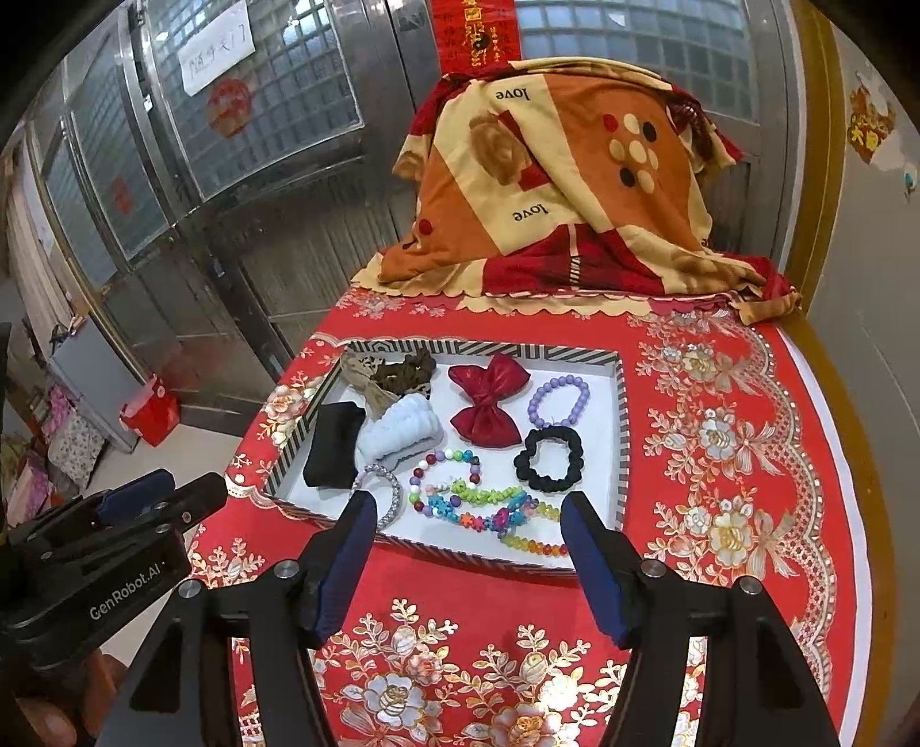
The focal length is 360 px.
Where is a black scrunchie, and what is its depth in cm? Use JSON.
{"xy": [563, 434], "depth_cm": 31.5}
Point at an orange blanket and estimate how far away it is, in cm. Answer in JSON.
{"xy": [557, 172], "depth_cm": 46.0}
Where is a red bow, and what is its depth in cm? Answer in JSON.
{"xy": [480, 424], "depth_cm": 34.0}
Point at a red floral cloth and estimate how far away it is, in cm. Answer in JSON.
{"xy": [442, 654], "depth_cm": 22.6}
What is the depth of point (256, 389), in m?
1.431
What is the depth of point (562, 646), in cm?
21.4
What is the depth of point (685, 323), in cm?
41.1
